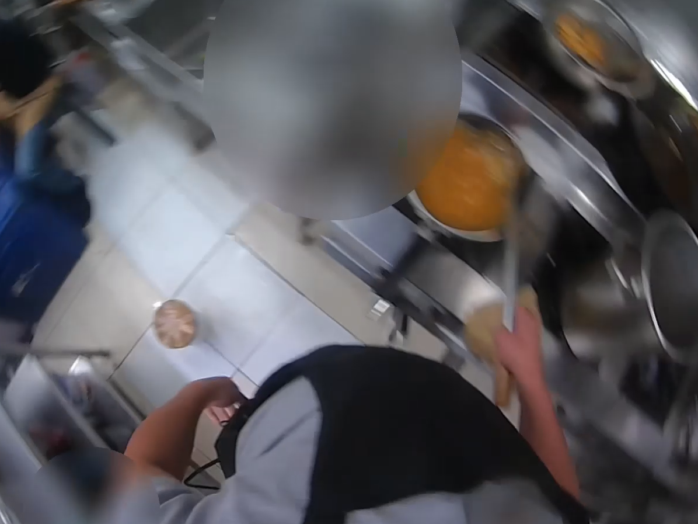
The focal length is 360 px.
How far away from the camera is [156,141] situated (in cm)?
148.1

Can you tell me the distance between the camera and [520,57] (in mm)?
723

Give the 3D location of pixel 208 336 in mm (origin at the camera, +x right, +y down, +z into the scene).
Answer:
(-552, 303, 1332)

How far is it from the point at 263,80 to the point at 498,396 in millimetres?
1043

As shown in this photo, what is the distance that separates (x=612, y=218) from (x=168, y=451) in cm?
101.2

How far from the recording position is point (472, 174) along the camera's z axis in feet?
2.344

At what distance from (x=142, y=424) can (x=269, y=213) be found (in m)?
1.147

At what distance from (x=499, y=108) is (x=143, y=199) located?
1.533 meters

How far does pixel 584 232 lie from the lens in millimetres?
746

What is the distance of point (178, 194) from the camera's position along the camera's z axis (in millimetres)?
1516

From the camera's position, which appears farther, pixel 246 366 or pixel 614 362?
pixel 246 366

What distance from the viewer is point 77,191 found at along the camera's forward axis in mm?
1414

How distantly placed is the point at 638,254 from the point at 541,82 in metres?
0.533

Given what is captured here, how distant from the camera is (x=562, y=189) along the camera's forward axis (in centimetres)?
77.7

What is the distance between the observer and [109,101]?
1408 mm

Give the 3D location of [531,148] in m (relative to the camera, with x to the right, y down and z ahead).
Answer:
(0.471, -0.281, 0.806)

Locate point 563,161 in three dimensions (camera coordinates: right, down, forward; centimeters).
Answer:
(55.2, -24.6, 77.8)

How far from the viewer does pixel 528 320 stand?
53.3 centimetres

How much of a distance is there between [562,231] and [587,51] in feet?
1.500
